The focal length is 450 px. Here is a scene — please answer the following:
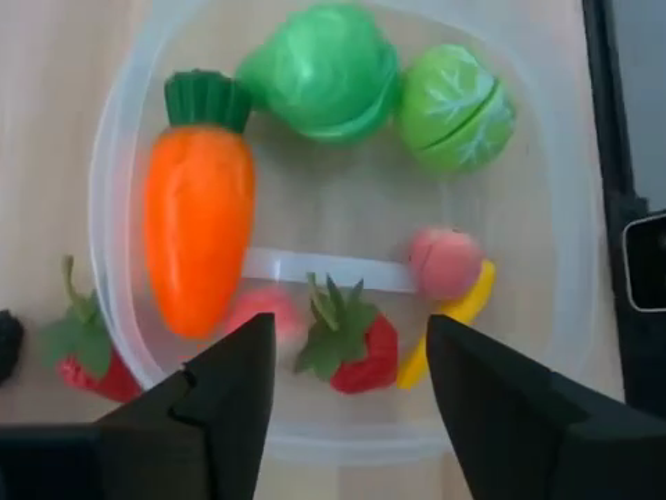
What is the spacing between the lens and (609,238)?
231 millimetres

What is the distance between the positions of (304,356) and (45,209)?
0.377ft

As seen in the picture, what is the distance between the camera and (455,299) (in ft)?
0.611

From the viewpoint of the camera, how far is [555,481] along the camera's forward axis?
61mm

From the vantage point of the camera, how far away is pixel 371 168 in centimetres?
20.5

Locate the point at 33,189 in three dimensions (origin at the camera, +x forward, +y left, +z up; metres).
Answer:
(0.168, 0.116, 0.023)

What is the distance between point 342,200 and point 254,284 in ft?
0.174

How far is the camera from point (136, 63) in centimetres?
18.7

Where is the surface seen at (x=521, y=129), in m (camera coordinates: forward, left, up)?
(0.231, -0.095, 0.061)

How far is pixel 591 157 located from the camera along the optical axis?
0.240 meters

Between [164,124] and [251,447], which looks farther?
[164,124]

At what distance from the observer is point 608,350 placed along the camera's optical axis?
8.66 inches

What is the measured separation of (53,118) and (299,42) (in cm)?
10.4

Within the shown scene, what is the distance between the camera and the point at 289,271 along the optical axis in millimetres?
186

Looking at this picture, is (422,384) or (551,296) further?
(551,296)

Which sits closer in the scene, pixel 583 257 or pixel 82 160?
pixel 82 160

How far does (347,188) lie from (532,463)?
0.148 m

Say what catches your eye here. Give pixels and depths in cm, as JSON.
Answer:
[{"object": "red strawberry", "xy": [357, 349], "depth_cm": 15.5}, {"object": "orange carrot", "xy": [199, 224], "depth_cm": 14.0}]
